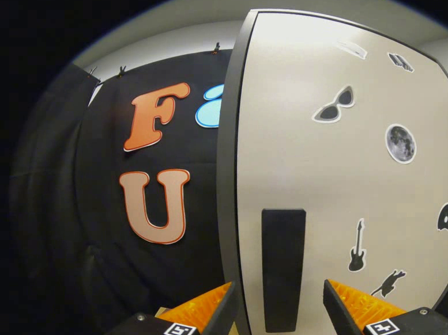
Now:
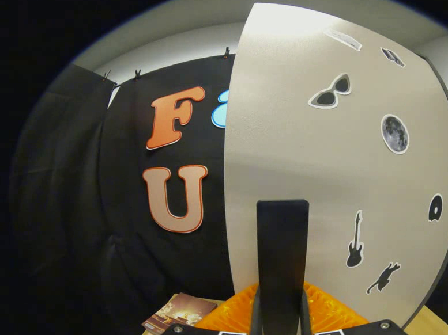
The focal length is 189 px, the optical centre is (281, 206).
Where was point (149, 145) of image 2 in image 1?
[126, 147]
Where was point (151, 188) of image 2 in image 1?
[128, 194]
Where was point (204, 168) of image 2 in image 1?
[186, 173]
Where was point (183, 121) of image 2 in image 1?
[164, 120]
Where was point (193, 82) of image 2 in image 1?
[178, 78]
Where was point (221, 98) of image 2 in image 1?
[208, 96]
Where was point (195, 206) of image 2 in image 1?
[176, 215]
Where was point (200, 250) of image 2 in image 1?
[183, 262]
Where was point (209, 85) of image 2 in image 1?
[194, 81]
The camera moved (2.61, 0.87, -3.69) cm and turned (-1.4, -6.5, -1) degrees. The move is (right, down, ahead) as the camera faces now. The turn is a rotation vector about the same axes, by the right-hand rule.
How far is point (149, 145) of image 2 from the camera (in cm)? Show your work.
Match in image 1: (126, 147)
Lens distortion: too large to triangulate
Depth by eye ≈ 57.0 cm
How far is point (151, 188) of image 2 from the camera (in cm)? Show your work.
Match in image 1: (128, 194)
Lens distortion: too large to triangulate
Depth by eye ≈ 59.1 cm
